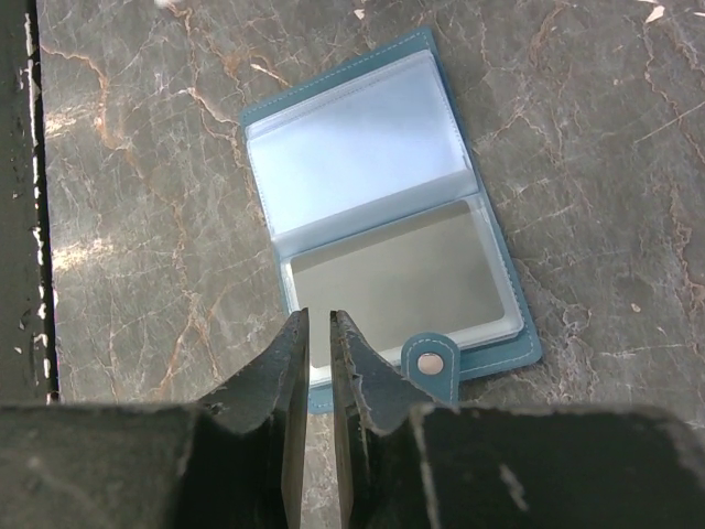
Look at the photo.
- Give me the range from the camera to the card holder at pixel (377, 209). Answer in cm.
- 21.5 cm.
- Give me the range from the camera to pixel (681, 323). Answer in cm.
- 19.2 cm.
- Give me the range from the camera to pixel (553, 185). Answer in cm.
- 20.9 cm.
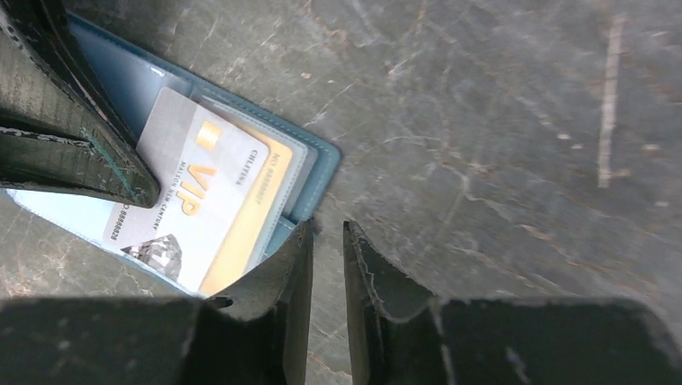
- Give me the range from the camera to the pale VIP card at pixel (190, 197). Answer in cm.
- 17.7 cm.
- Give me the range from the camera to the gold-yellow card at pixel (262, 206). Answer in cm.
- 17.2 cm.
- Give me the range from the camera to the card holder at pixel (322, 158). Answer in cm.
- 17.8 cm.
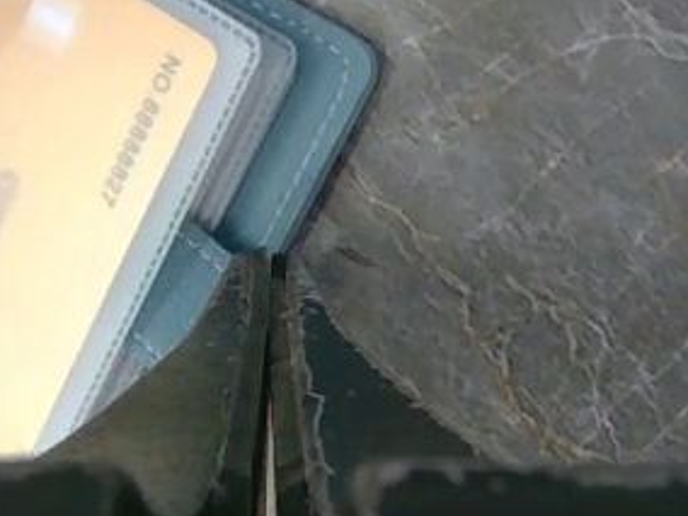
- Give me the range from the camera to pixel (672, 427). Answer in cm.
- 16.0 cm.
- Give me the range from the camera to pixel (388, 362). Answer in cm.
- 16.8 cm.
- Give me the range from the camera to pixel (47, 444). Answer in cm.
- 16.7 cm.
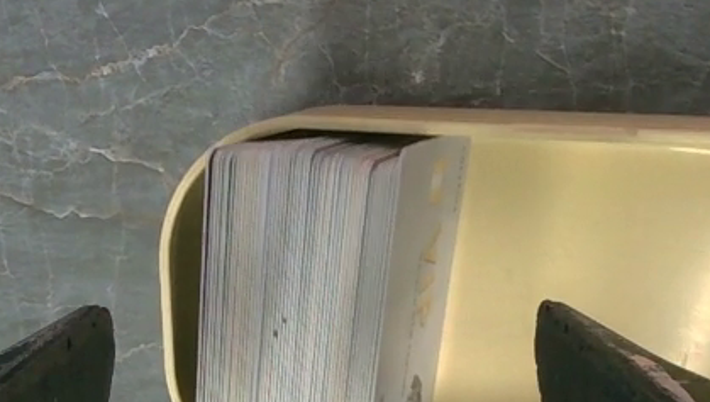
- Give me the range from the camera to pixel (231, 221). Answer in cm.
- 15.8 cm.
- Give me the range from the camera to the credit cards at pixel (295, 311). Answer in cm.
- 15.8 cm.
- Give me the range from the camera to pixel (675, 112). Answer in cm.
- 18.9 cm.
